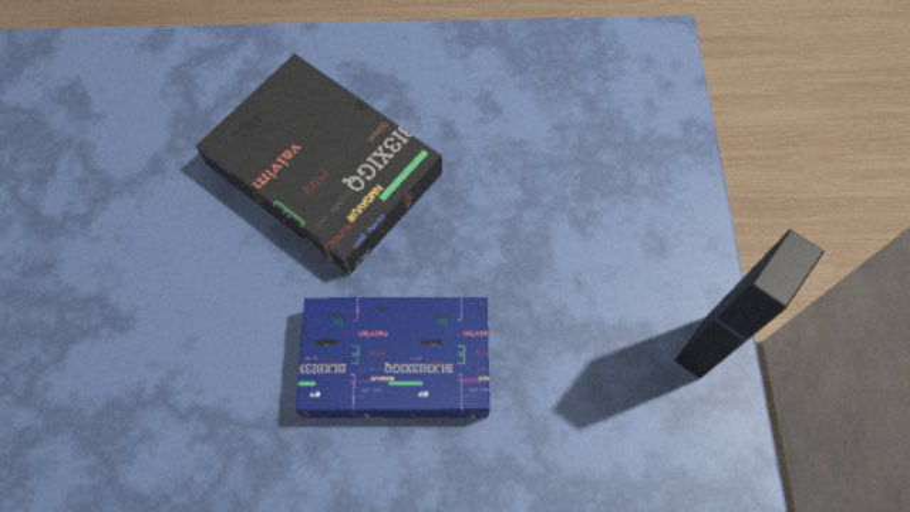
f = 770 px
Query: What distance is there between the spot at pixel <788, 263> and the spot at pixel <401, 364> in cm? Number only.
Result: 17.6
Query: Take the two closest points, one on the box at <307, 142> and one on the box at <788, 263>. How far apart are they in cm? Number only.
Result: 15.8
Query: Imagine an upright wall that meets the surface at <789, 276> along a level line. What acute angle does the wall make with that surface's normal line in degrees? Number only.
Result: 0
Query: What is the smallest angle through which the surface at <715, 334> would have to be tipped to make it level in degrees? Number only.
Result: 90
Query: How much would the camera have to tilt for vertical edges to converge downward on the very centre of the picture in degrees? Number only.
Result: 23
